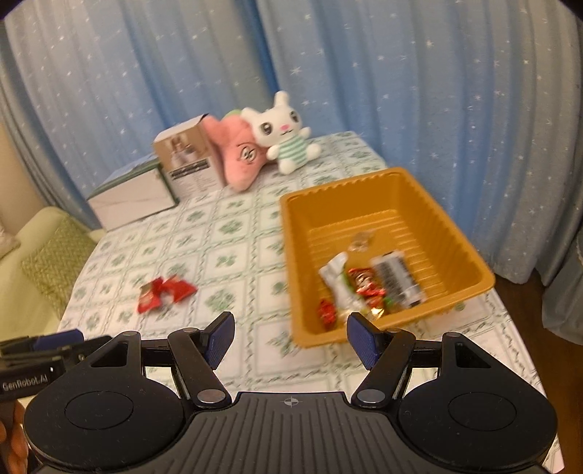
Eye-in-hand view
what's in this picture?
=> a yellow-orange bin with a few small items in it sits on a white patterned cloth, with two small red items, some boxes and two plush toys nearby and blue-grey curtains behind.
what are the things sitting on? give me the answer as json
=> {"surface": "flat surface covered with a white patterned cloth"}
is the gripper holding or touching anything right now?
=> no, the black gripper looks empty and doesn't seem to be gripping anything.
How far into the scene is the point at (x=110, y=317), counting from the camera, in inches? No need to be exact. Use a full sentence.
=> In this image, the depth of the point at (x=110, y=317) is roughly 17 inches.
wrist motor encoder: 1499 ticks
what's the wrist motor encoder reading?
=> 1499 ticks
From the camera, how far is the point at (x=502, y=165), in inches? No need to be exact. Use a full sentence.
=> Relative to the camera, the point at (x=502, y=165) sits at a depth of 29 inches.
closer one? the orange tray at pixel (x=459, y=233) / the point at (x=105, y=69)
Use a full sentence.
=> From the camera's viewpoint, the closer of the orange tray at pixel (x=459, y=233) and the point at (x=105, y=69) is the orange tray at pixel (x=459, y=233).
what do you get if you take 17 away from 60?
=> taking 17 away from 60 leaves 43.
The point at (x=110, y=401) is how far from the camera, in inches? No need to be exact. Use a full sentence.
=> The point at (x=110, y=401) is at a depth of 2 inches.
